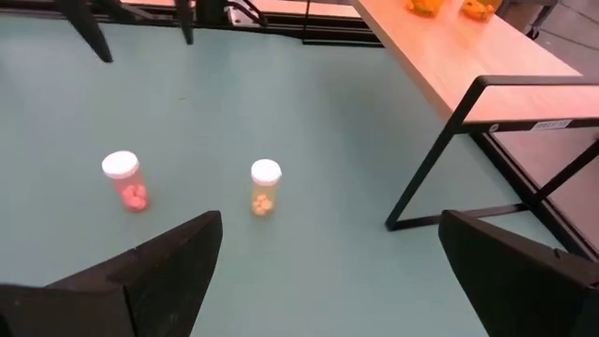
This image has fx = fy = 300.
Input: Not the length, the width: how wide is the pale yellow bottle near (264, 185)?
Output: 2.2 cm
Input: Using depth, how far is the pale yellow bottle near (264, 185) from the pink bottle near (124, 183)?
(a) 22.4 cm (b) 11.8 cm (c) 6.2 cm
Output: (b) 11.8 cm
